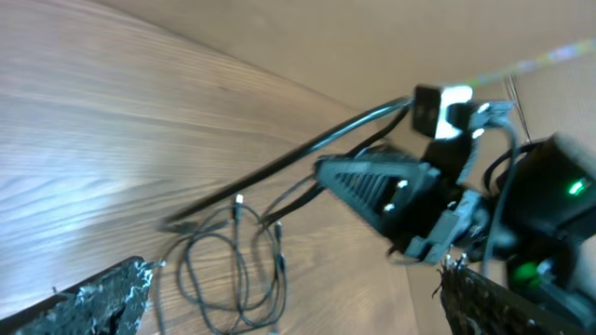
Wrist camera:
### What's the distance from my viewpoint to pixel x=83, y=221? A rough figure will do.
Close to 352 mm.

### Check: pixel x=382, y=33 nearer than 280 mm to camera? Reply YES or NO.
NO

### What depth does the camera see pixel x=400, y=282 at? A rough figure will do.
Looks like 1016 mm.

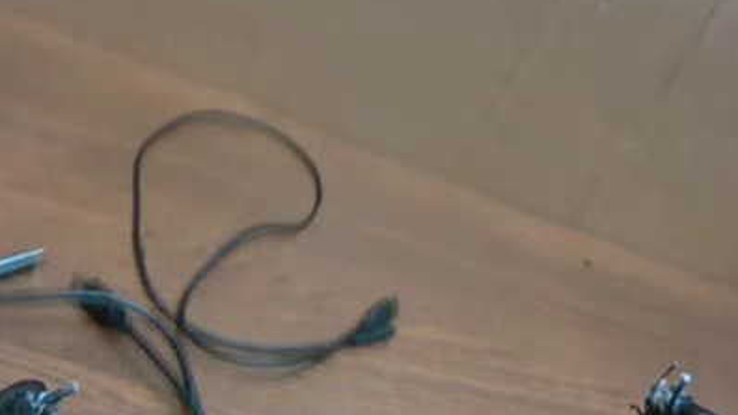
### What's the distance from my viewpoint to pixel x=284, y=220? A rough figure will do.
Close to 470 mm.

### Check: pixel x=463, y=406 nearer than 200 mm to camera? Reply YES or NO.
NO

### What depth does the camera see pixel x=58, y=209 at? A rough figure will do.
Looks like 381 mm.

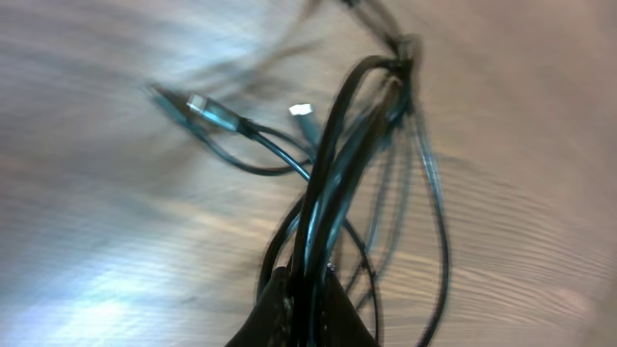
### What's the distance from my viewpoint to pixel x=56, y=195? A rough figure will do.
Close to 183 mm.

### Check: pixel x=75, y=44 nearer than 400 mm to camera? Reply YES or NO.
YES

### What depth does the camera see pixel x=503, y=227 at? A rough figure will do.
Looks like 415 mm.

